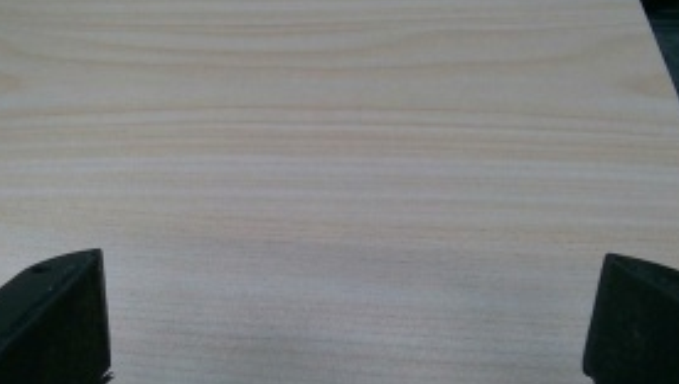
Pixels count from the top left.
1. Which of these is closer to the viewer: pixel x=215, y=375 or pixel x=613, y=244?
pixel x=215, y=375
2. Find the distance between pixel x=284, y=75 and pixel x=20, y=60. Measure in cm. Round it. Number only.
10
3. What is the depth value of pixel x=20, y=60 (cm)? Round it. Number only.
20
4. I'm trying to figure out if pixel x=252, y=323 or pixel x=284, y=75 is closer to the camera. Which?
pixel x=252, y=323
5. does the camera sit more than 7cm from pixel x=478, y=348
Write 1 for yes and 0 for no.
1
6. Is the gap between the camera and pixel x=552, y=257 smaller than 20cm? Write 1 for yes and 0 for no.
1
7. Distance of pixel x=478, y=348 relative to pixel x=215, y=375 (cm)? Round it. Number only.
7
